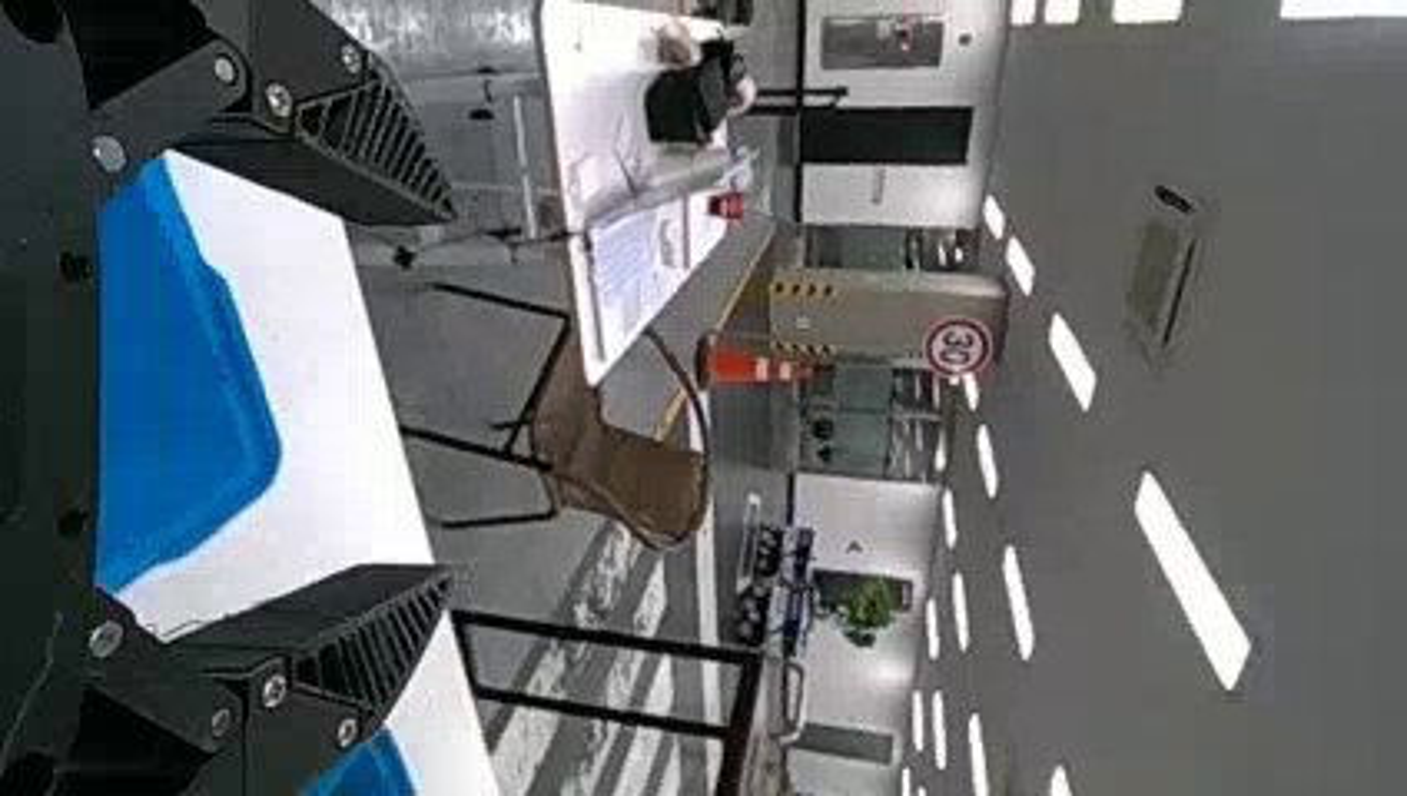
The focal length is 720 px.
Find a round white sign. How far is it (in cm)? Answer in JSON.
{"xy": [957, 346], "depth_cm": 489.5}
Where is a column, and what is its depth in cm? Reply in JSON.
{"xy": [890, 310], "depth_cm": 815.2}
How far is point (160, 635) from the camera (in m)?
0.421
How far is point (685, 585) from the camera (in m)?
5.334
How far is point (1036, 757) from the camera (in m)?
5.456
